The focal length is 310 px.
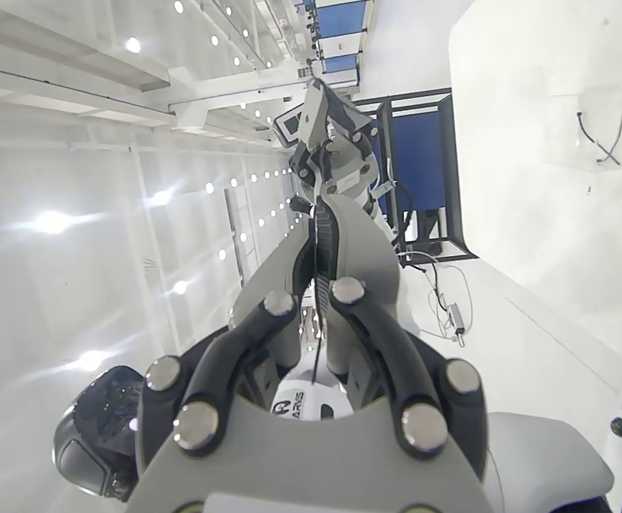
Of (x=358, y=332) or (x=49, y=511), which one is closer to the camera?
(x=358, y=332)

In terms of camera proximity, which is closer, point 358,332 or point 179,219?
point 358,332

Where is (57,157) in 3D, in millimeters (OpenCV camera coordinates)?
(-2908, -1113, 3322)

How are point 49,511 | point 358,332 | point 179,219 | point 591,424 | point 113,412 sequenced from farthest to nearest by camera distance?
point 179,219
point 49,511
point 591,424
point 113,412
point 358,332

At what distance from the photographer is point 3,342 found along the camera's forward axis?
287.6 centimetres

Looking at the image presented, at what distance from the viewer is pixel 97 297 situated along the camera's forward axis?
382.2 centimetres

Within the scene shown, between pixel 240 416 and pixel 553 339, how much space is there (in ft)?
6.627

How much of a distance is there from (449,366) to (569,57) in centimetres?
53.5

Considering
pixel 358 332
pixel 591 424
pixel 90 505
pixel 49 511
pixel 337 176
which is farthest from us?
pixel 90 505

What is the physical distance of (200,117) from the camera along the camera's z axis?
501.9cm

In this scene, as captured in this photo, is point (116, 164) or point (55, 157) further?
point (116, 164)

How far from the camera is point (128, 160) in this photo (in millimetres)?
4212

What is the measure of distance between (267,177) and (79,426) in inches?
281.69

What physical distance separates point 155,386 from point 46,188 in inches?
171.36

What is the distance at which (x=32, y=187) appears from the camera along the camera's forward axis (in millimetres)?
3096

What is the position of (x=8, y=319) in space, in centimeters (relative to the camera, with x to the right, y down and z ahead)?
(-293.2, 64.2, 291.4)

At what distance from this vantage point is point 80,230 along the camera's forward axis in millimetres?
3593

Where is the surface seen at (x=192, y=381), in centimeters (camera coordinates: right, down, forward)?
(-2.6, 2.9, 7.3)

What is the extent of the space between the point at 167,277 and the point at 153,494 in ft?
17.132

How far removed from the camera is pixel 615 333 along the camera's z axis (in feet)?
1.297

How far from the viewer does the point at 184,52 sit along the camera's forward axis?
15.691 feet

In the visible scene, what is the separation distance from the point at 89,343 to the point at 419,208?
4007 millimetres

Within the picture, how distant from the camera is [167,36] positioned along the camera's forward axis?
439.9cm
